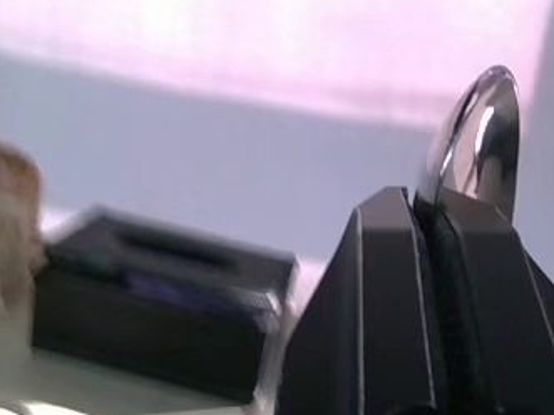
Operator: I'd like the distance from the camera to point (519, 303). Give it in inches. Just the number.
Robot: 2.7
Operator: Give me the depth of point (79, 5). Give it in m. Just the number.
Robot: 0.846
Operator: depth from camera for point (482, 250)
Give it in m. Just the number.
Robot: 0.074
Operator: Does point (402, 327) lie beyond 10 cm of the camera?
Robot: no
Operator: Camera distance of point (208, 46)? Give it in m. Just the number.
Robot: 0.827
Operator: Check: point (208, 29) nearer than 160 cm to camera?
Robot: yes
